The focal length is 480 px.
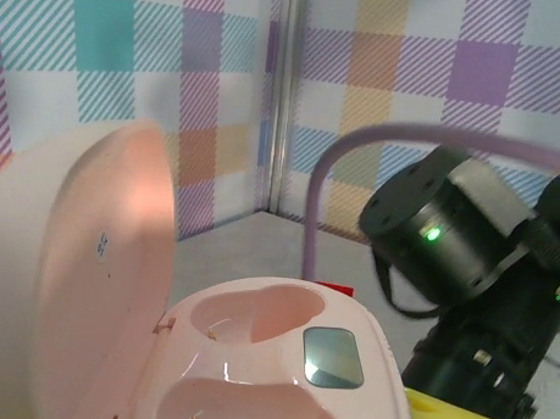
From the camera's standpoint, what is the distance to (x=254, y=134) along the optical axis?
2.982 feet

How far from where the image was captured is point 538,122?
71.7 centimetres

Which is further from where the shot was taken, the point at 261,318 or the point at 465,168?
the point at 465,168

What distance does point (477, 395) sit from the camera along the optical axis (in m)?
0.235

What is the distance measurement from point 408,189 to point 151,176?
0.190 m

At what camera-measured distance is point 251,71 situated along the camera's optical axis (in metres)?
0.853

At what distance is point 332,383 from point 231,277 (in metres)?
0.601

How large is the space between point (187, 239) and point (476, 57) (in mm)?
526

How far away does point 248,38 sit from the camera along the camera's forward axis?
0.821 m

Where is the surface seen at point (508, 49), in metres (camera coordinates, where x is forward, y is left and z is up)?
(0.720, -0.333, 0.234)

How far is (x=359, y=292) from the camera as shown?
2.150ft

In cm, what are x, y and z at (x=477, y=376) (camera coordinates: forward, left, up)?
(23.9, -9.9, -8.4)

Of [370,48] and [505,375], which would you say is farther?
[370,48]

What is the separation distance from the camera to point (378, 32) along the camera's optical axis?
81.8 centimetres

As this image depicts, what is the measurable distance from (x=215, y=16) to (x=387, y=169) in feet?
1.264

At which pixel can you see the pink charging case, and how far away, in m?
(264, 417), 0.061 m

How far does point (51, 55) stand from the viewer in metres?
0.537

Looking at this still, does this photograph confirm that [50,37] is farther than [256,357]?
Yes
